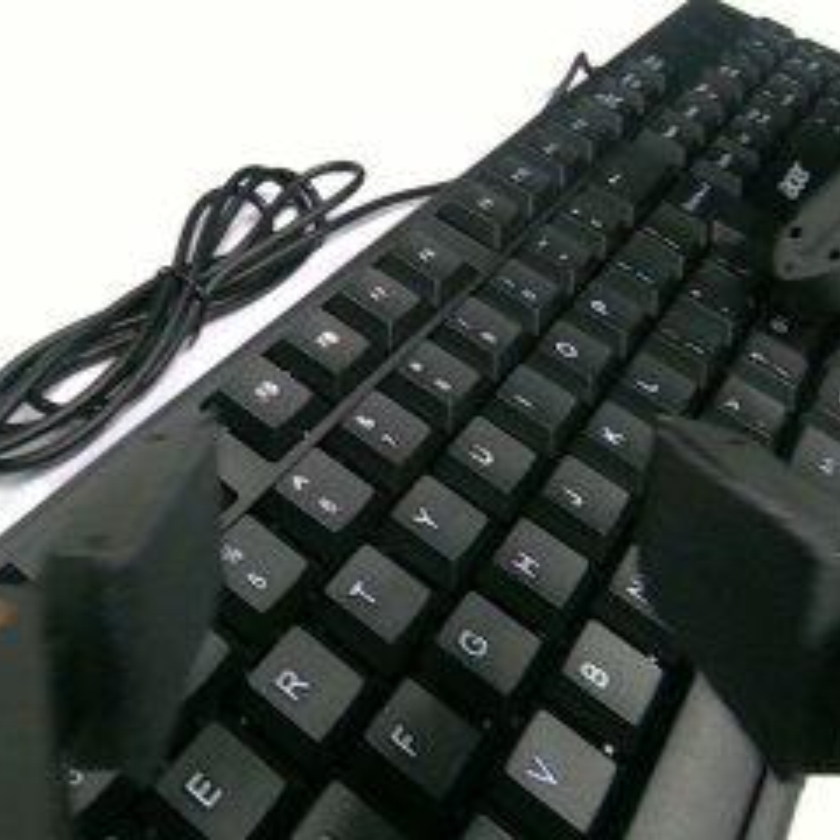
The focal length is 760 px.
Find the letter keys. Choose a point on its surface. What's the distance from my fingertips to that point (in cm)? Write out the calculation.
Where the fingertips would meet: at (432, 470), depth ≈ 11.4 cm
Letter keys: at (449, 526), depth ≈ 13.7 cm
Forward = object depth - fingertip depth = 13.7 - 11.4 = 2.3 cm
Right of the fingertips ≈ 0.5 cm
Down from the fingertips ≈ 1.2 cm
Straight-line distance = √(forward² + right² + down²) = √(2.3² + 0.5² + 1.2²) = 2.6 cm
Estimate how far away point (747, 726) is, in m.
0.078
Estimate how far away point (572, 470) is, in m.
0.150
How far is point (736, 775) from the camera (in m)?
0.121
